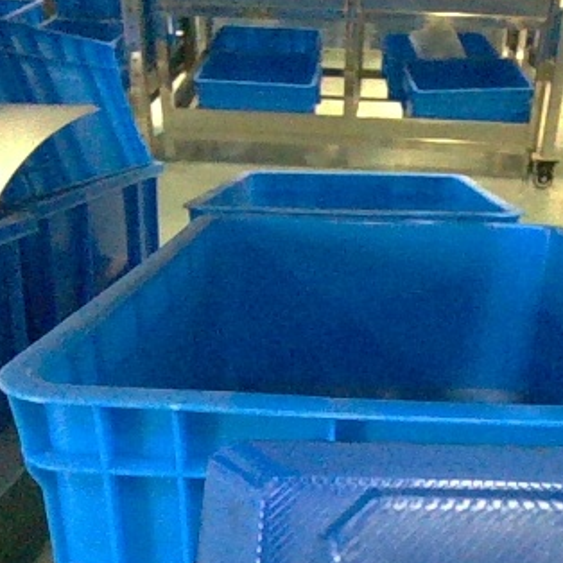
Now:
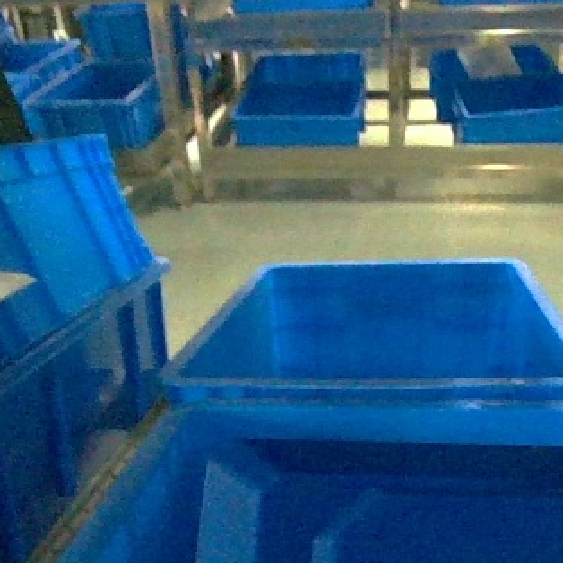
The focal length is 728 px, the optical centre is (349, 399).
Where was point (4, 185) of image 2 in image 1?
[49, 62]
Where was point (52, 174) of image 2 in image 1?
[80, 66]
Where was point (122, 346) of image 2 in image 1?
[127, 221]
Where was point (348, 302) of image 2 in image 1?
[318, 205]
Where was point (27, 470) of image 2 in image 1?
[67, 287]
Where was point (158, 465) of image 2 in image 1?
[199, 237]
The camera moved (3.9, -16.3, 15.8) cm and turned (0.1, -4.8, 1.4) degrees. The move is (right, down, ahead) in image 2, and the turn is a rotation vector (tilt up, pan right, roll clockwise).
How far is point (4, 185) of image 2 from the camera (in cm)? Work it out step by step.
In image 1: (49, 62)
Lens distortion: small
Corrected for the turn = (49, 62) rotated by (-0.1, 4.8, -1.4) degrees = (111, 80)
Disparity in x = 111 - 4 = 107 px
Pixels from centre = 111 - 349 = -238 px
Depth = (focal length * move right - pixels from centre * move ahead) / disparity = (728 * 3.9 - (-238) * 15.8) / 107 = (2839.2 - (-3760.4)) / 107 = 6599.6 / 107 = 61.7 cm
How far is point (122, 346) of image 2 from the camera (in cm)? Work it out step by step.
In image 1: (127, 221)
Lens distortion: small
Corrected for the turn = (127, 221) rotated by (-0.1, 4.8, -1.4) degrees = (188, 231)
Disparity in y = 231 - 346 = -115 px
Pixels from centre = 231 - 399 = -168 px
Depth = (focal length * move down - pixels from centre * move ahead) / disparity = (728 * (-16.3) - (-168) * 15.8) / (-115) = (-11866.4 - (-2654.4)) / (-115) = -9212 / (-115) = 80.1 cm
